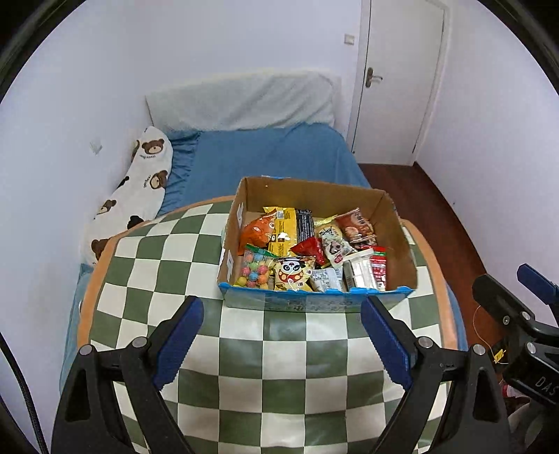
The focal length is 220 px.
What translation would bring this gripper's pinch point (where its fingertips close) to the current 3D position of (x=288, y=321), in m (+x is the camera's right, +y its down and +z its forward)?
(0.017, 0.115, 0.241)

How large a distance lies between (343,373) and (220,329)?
0.769ft

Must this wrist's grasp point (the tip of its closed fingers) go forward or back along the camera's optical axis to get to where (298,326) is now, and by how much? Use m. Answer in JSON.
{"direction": "forward", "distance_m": 0.236}

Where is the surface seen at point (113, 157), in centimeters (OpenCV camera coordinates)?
(-113.0, -54.7, 107.7)

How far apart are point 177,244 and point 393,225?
0.486 meters

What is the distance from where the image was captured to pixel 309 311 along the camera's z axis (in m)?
0.370

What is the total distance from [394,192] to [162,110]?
2.071 metres

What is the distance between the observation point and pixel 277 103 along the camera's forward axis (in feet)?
4.584

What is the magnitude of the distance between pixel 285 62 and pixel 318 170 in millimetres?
871

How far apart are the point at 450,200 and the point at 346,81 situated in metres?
1.355

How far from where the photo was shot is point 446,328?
13.94 inches

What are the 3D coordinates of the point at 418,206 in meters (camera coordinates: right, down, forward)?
(1.181, -0.263, 1.559)

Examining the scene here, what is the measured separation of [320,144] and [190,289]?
49.01 inches

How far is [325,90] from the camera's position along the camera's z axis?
1278 millimetres

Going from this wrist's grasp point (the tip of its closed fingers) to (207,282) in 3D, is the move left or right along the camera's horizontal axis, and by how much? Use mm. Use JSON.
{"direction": "left", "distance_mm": 139}

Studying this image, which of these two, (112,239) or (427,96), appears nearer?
(112,239)

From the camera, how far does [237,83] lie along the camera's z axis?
4.221ft

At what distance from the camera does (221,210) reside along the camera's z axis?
19.82 inches

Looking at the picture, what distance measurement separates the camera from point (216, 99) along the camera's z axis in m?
1.369

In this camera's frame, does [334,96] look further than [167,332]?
Yes

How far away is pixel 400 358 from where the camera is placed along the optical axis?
0.071m

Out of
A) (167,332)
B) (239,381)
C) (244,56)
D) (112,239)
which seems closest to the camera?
(167,332)

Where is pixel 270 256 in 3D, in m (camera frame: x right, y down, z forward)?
(-0.017, 0.034, 0.403)

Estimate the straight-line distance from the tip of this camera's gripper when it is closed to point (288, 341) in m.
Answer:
0.267

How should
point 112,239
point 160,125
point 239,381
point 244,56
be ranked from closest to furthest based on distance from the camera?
1. point 239,381
2. point 112,239
3. point 244,56
4. point 160,125

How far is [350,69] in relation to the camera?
113.5 centimetres
